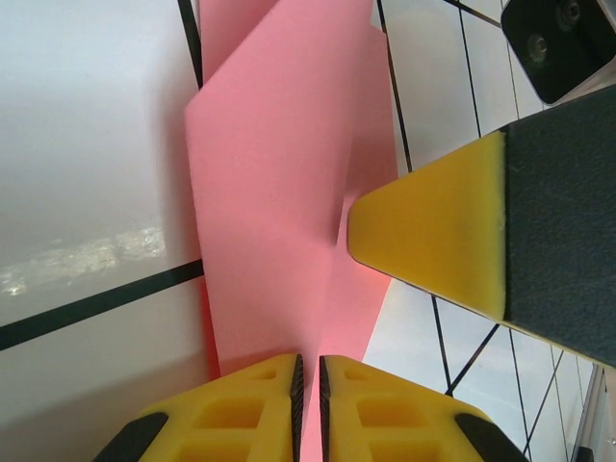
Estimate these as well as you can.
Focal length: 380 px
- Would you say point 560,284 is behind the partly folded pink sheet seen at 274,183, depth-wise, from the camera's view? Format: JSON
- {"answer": false}
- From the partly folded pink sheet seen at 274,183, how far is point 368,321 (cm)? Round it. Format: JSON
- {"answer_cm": 7}
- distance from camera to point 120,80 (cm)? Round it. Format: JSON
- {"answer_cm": 8}
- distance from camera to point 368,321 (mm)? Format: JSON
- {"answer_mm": 139}
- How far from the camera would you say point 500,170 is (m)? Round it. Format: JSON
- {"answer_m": 0.07}
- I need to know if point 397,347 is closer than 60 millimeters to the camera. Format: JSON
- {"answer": false}
